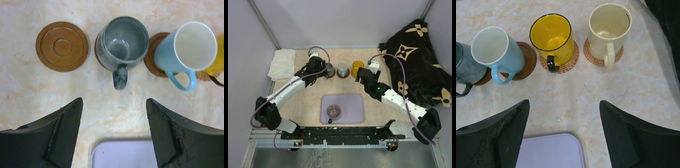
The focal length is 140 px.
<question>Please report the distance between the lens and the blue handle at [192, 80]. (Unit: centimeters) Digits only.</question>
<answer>23.0</answer>
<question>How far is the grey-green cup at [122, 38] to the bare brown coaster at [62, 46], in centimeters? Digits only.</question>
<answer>13.3</answer>
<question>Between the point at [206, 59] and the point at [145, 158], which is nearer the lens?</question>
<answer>point at [206, 59]</answer>
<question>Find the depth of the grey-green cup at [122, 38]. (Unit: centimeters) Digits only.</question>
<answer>30.6</answer>
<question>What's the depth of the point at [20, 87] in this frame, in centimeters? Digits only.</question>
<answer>28.6</answer>
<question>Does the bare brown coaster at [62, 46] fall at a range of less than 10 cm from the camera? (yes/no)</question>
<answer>No.</answer>
